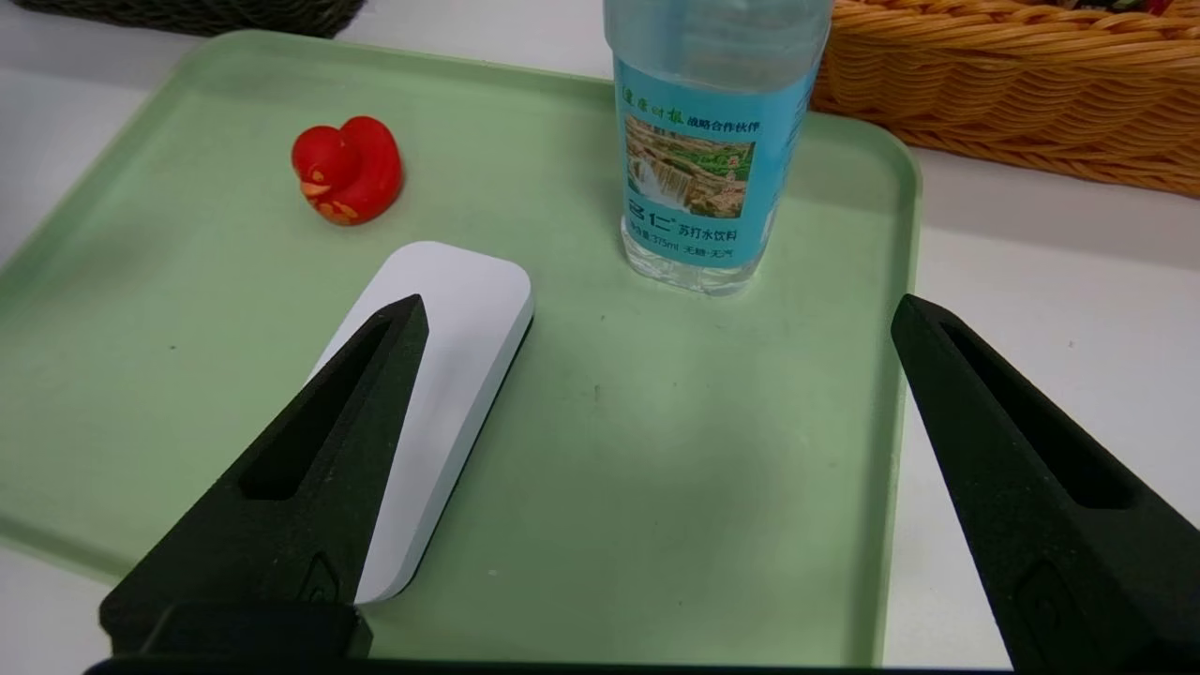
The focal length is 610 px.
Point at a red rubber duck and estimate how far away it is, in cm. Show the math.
Pixel: (348, 165)
Edge pixels: (301, 187), (399, 154)
Size in pixels = sqrt((399 - 301)**2 + (187 - 154)**2) = 103 px
Physical size ~ 4.6 cm
Distance = focal length * physical size / size in pixels = 610 * 4.6 / 103 = 27.2 cm
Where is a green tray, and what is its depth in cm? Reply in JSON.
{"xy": [664, 528], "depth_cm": 21.2}
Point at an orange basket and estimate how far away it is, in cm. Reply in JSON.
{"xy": [1047, 87], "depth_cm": 22.0}
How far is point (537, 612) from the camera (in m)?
0.202
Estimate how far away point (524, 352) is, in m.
0.246
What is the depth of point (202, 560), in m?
0.064
